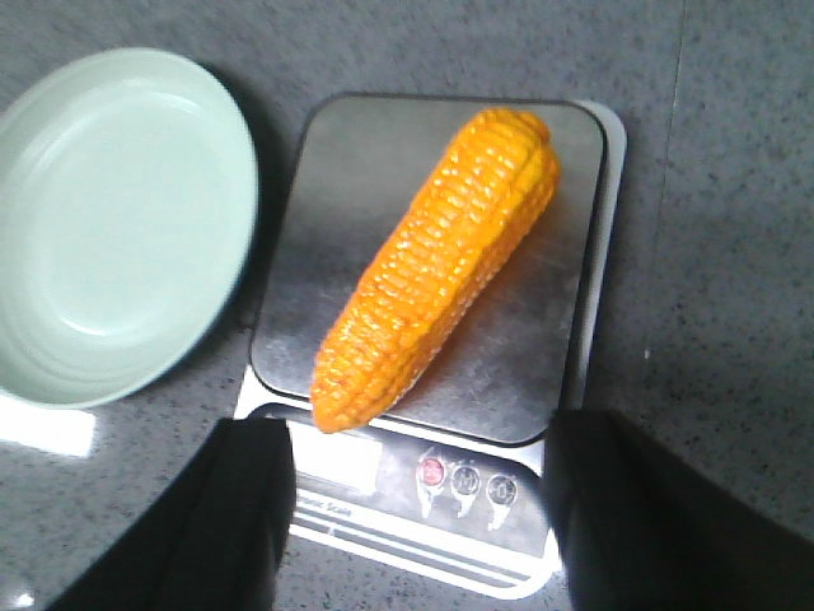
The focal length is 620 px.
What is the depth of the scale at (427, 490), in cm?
26.1
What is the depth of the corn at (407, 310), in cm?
22.9
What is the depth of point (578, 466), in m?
0.103
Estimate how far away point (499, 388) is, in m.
0.243
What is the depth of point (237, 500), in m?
0.089
